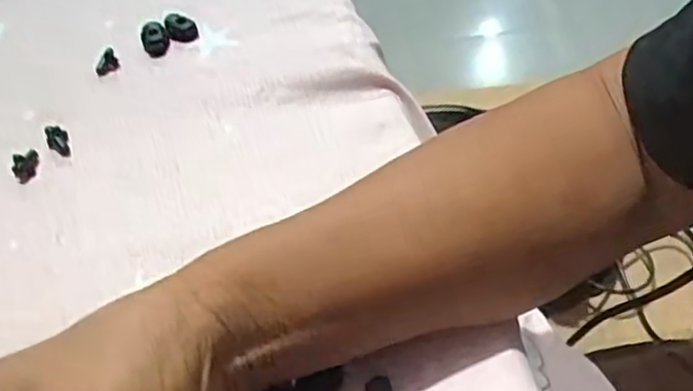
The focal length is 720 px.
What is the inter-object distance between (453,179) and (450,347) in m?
0.071

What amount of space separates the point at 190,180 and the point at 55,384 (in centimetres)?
18.6

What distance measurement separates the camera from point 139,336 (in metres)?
0.224

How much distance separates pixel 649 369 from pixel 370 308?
208 millimetres

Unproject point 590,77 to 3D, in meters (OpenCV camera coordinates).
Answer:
(0.110, -0.053, 0.322)

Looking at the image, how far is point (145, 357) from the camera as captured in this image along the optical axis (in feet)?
0.717

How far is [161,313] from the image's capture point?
23.3 centimetres

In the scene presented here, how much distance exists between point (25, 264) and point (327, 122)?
0.574 ft

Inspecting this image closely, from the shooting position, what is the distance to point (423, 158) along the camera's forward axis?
0.310 metres

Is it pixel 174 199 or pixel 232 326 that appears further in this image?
pixel 174 199

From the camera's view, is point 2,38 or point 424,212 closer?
point 424,212

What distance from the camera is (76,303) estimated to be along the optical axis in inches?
13.32

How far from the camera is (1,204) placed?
384 millimetres

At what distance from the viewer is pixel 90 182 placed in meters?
0.395

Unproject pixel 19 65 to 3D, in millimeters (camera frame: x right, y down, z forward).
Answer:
(-208, -83, 455)

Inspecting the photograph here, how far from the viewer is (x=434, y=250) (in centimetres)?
28.3

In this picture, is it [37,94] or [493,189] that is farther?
[37,94]

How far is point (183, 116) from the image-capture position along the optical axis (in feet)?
1.389

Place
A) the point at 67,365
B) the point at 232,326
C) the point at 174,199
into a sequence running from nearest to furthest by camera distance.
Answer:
the point at 67,365
the point at 232,326
the point at 174,199

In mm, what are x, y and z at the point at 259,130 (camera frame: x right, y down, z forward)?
(-49, -37, 407)

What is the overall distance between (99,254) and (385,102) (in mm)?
177

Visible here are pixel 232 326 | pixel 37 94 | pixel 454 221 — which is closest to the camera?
pixel 232 326

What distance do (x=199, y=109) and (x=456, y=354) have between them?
0.216 m
